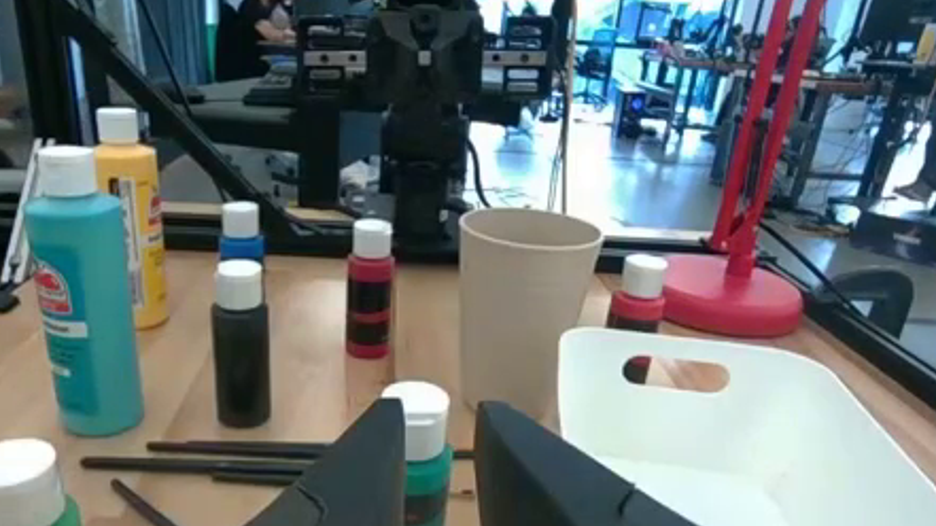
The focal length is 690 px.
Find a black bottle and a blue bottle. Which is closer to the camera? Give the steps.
Black bottle: at (236, 310), depth ≈ 39.0 cm
Blue bottle: at (77, 236), depth ≈ 34.9 cm
Comparison: 34.9 < 39.0
Closer to the camera: blue bottle
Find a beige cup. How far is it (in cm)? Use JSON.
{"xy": [529, 249], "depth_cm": 40.1}
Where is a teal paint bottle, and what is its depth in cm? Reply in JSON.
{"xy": [425, 399], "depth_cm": 27.2}
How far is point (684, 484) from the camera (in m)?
0.391
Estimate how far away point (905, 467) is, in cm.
28.0
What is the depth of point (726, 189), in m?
0.601
